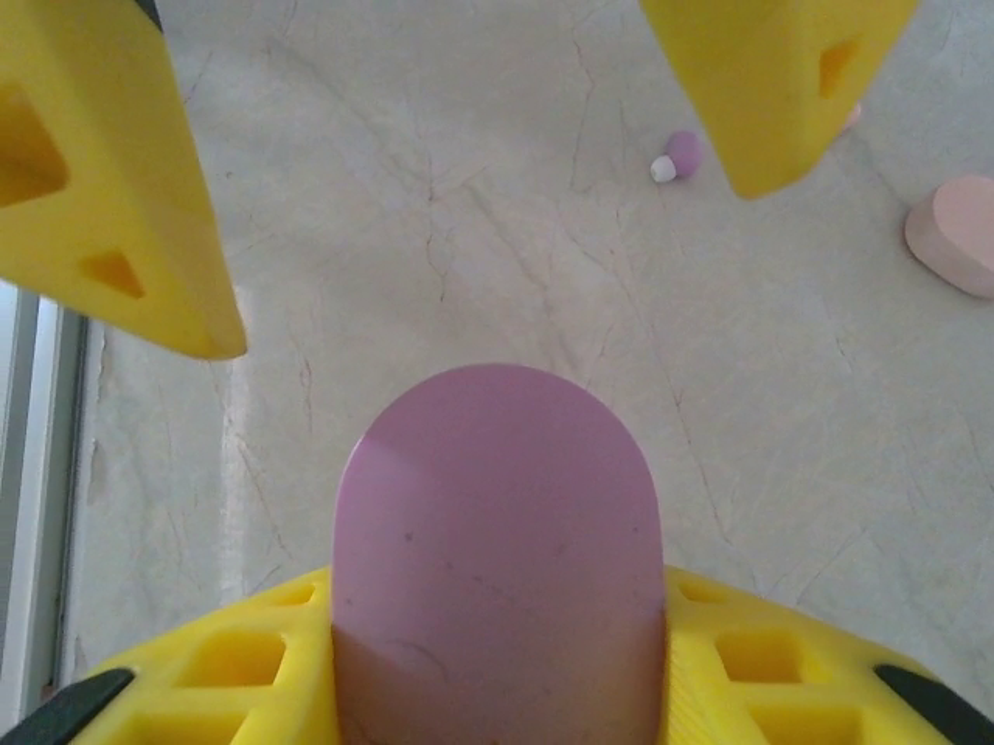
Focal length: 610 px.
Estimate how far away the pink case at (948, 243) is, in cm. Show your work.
Physical size ≈ 4.5 cm
Edge pixels: (948, 180), (948, 283)
Size in the image = 283 − 180 = 103 px
Depth = focal length × physical size ÷ size in the image = 610 × 4.5 ÷ 103 = 26.7 cm
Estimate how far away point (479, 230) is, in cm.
28.6
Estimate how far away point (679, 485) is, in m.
0.259
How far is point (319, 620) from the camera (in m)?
0.074
